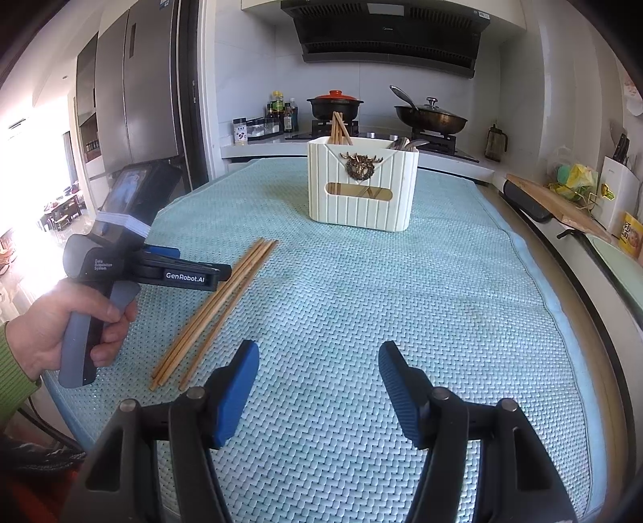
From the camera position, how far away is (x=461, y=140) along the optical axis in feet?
3.29

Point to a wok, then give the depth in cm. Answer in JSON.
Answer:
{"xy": [432, 114], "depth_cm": 70.3}

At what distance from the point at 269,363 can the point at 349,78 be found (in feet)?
4.57

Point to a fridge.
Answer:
(136, 81)

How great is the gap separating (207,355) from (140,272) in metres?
0.09

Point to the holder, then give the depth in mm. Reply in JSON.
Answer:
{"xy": [361, 188], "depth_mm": 327}

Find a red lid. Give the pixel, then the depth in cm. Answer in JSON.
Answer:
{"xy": [335, 96], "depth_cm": 83.2}

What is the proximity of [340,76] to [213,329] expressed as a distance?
1.38m

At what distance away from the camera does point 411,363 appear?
7.21 inches

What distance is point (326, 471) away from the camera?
0.388ft

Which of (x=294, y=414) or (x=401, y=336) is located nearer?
(x=294, y=414)

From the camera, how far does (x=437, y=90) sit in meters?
0.89

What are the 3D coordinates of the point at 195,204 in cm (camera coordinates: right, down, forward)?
(-26.8, -16.2, 47.9)

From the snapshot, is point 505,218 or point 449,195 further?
point 449,195

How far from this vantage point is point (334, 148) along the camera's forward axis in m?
0.30

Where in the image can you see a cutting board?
(558, 205)

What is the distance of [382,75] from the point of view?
3.048 ft

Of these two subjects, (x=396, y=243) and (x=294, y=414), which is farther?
(x=396, y=243)

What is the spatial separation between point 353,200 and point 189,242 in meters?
0.26

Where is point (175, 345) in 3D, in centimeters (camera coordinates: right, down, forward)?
(-13.0, 6.1, 19.2)

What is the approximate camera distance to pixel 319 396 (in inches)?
6.45

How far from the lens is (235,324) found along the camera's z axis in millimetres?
219
